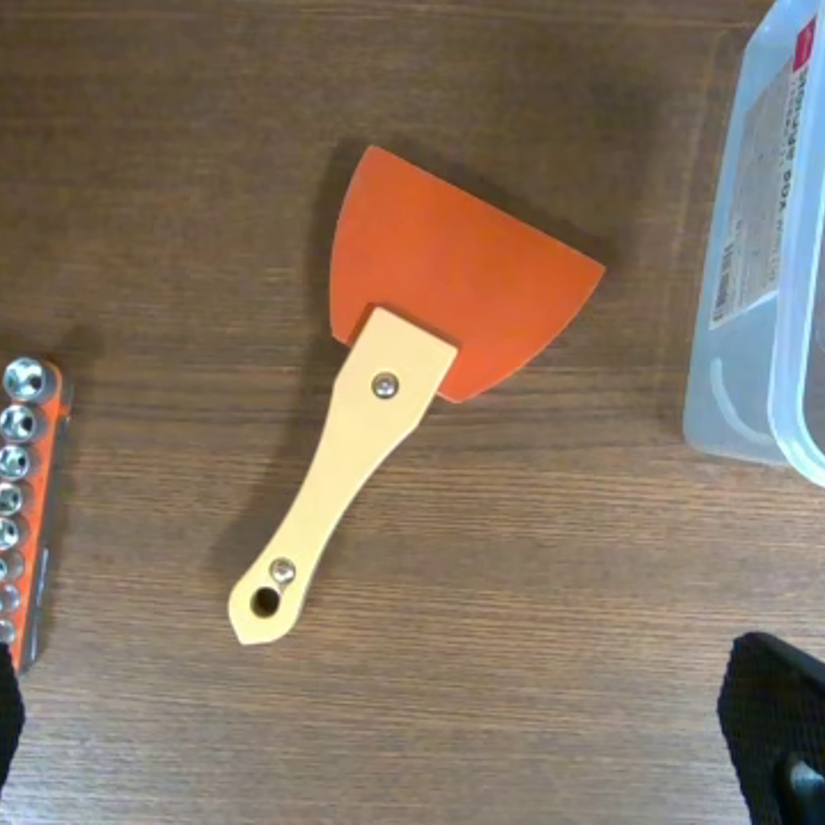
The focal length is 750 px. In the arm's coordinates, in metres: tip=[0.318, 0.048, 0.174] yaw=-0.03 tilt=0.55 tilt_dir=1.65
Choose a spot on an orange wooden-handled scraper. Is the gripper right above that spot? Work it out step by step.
Orange wooden-handled scraper: at (429, 321)
Where the gripper would land: (403, 550)
Offset right in the picture ~ 0.009 m
Offset up in the picture ~ 0.083 m
Picture right, in the arm's axes = (cos(yaw), sin(yaw)) = (cos(-0.03), sin(-0.03)) = (1.000, -0.030)
Picture up, in the arm's axes = (-sin(yaw), cos(yaw)) = (0.030, 1.000)
Move = offset right * picture right + offset up * picture up = 0.009 * (1.000, -0.030) + 0.083 * (0.030, 1.000) = (0.011, 0.083) m
New position = tip + move = (0.318, 0.048) + (0.011, 0.083) = (0.329, 0.131) m
Distance to move = sqrt(0.011**2 + 0.083**2) = 0.084 m
Lined up (within 0.02 m)? 0.084 >= 0.02, so no
